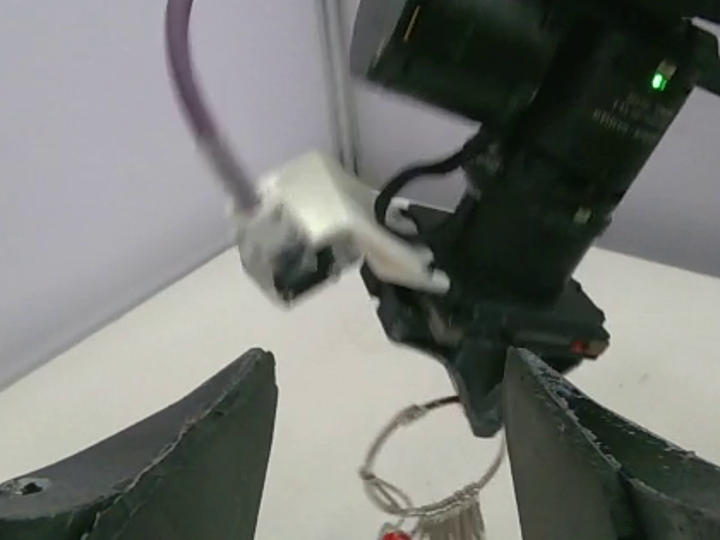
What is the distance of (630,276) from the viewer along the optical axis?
75.2 cm

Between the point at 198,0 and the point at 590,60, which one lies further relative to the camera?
the point at 198,0

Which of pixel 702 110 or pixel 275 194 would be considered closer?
pixel 275 194

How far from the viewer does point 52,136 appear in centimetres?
69.5

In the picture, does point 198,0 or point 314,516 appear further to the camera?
point 198,0

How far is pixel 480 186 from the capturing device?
0.26m

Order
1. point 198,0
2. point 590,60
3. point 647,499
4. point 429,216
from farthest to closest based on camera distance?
point 198,0, point 429,216, point 590,60, point 647,499

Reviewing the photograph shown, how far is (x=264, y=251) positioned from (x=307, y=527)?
348 millimetres

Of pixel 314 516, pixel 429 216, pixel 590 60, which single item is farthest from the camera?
pixel 314 516

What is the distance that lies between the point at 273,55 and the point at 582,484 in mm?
892

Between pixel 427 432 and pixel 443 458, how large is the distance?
0.105ft

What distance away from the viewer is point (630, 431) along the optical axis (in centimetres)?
9.5

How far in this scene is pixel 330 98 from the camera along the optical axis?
1.02 m

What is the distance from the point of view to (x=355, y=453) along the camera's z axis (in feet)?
1.88

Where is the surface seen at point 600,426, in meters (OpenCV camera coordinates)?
(0.035, 0.023, 0.095)

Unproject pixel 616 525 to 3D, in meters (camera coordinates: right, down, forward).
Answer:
(0.028, 0.028, 0.072)

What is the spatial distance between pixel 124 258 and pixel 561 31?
681mm

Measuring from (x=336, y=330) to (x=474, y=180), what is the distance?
0.47 metres

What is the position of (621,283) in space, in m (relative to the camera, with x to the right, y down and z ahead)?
(0.294, 0.015, 0.742)

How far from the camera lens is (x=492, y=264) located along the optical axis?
10.48 inches

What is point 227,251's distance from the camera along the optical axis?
2.909 ft

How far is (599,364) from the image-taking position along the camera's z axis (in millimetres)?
635

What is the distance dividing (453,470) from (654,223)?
1.470 ft
